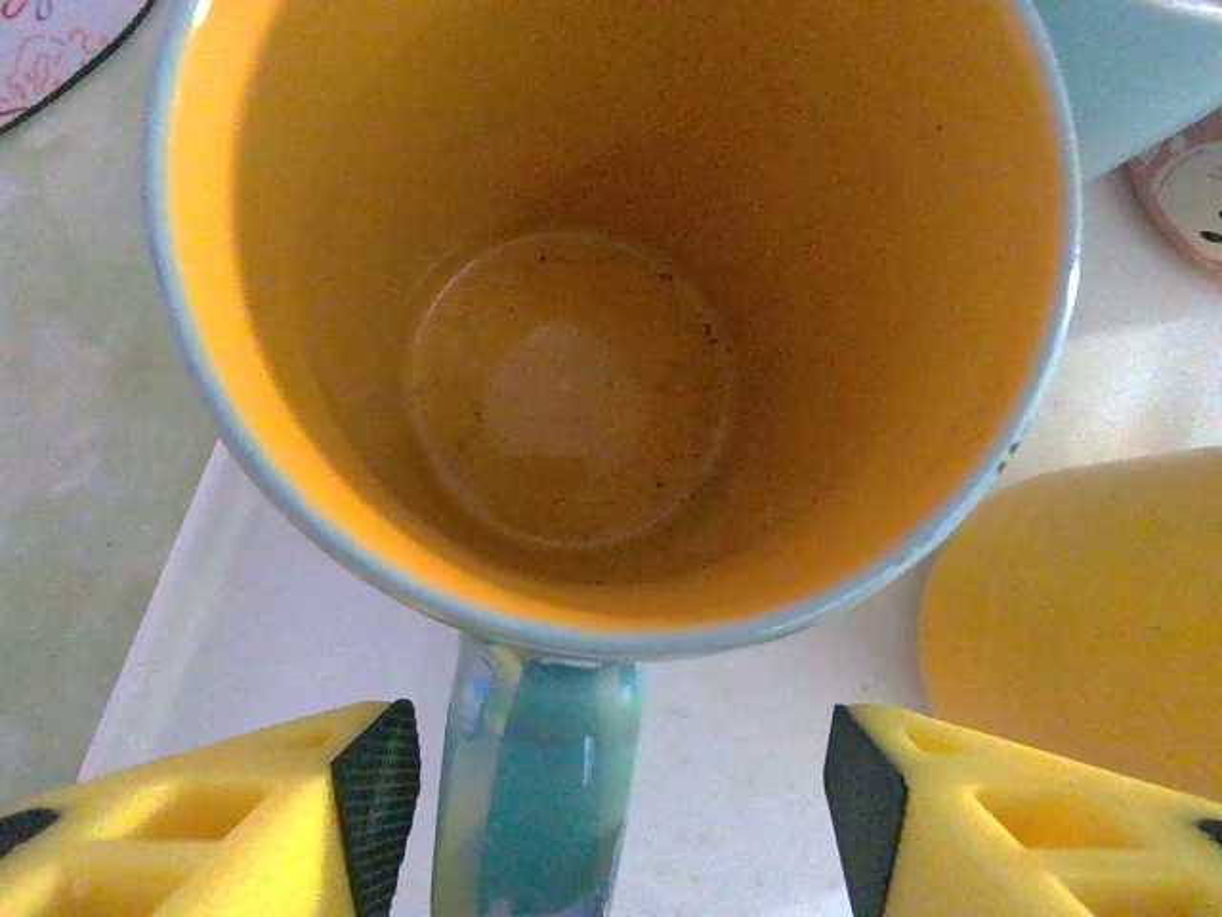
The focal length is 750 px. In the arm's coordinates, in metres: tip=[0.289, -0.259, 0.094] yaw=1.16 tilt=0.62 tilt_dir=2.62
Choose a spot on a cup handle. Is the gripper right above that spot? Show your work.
Cup handle: at (541, 726)
Spot straight below the gripper: (619, 692)
Offset right in the picture: about -0.009 m
Offset up in the picture: about 0.001 m
Picture right, in the arm's axes = (cos(yaw), sin(yaw)) = (cos(1.16), sin(1.16)) = (0.399, 0.917)
Picture up, in the arm's axes = (-sin(yaw), cos(yaw)) = (-0.917, 0.399)
Move = offset right * picture right + offset up * picture up = -0.009 * (0.399, 0.917) + 0.001 * (-0.917, 0.399) = (-0.005, -0.008) m
Target = tip + move = (0.289, -0.259) + (-0.005, -0.008) = (0.284, -0.267) m
Length of the move = sqrt((-0.005)^2 + (-0.008)^2) = 0.009 m
Lined up (within 0.02 m)? 0.009 < 0.02, so yes
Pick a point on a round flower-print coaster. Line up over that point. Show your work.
Round flower-print coaster: at (52, 39)
Spot straight below the gripper: (619, 692)
Offset right in the picture: about -0.130 m
Offset up in the picture: about 0.134 m
Picture right, in the arm's axes = (cos(yaw), sin(yaw)) = (cos(1.16), sin(1.16)) = (0.399, 0.917)
Picture up, in the arm's axes = (-sin(yaw), cos(yaw)) = (-0.917, 0.399)
Move = offset right * picture right + offset up * picture up = -0.130 * (0.399, 0.917) + 0.134 * (-0.917, 0.399) = (-0.175, -0.066) m
Target = tip + move = (0.289, -0.259) + (-0.175, -0.066) = (0.114, -0.325) m
Length of the move = sqrt((-0.175)^2 + (-0.066)^2) = 0.187 m
Lined up before moving (within 0.02 m)? 0.187 >= 0.02, so no
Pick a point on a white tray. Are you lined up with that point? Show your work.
White tray: at (260, 635)
Spot straight below the gripper: (619, 692)
Offset right in the picture: about -0.074 m
Offset up in the picture: about -0.003 m
Picture right, in the arm's axes = (cos(yaw), sin(yaw)) = (cos(1.16), sin(1.16)) = (0.399, 0.917)
Picture up, in the arm's axes = (-sin(yaw), cos(yaw)) = (-0.917, 0.399)
Move = offset right * picture right + offset up * picture up = -0.074 * (0.399, 0.917) + (-0.003) * (-0.917, 0.399) = (-0.027, -0.069) m
Target = tip + move = (0.289, -0.259) + (-0.027, -0.069) = (0.262, -0.328) m
Length of the move = sqrt((-0.027)^2 + (-0.069)^2) = 0.074 m
Lined up (within 0.02 m)? 0.074 >= 0.02, so no
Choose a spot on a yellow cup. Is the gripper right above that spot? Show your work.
Yellow cup: at (625, 323)
Spot straight below the gripper: (619, 692)
Offset right in the picture: about 0.006 m
Offset up in the picture: about 0.069 m
Picture right, in the arm's axes = (cos(yaw), sin(yaw)) = (cos(1.16), sin(1.16)) = (0.399, 0.917)
Picture up, in the arm's axes = (-sin(yaw), cos(yaw)) = (-0.917, 0.399)
Move = offset right * picture right + offset up * picture up = 0.006 * (0.399, 0.917) + 0.069 * (-0.917, 0.399) = (-0.061, 0.033) m
Target = tip + move = (0.289, -0.259) + (-0.061, 0.033) = (0.228, -0.226) m
Length of the move = sqrt((-0.061)^2 + 0.033^2) = 0.069 m
Lined up (within 0.02 m)? 0.069 >= 0.02, so no
